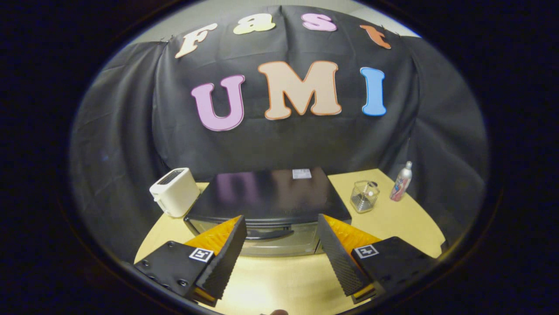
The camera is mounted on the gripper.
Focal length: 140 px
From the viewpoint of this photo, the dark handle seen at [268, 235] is 8.7 in away.
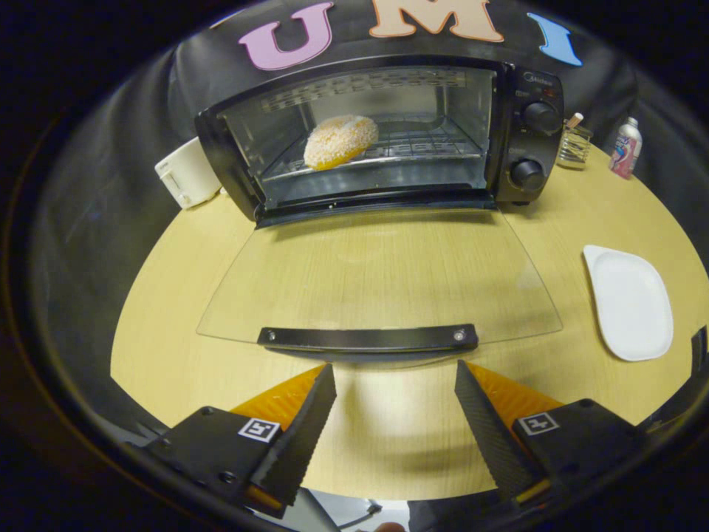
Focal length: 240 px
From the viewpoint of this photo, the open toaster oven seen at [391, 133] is 13.9 in away.
